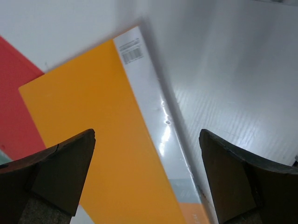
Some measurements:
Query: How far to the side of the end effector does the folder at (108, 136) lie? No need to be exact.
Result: 6 centimeters to the left
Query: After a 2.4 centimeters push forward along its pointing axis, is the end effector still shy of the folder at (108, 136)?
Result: yep
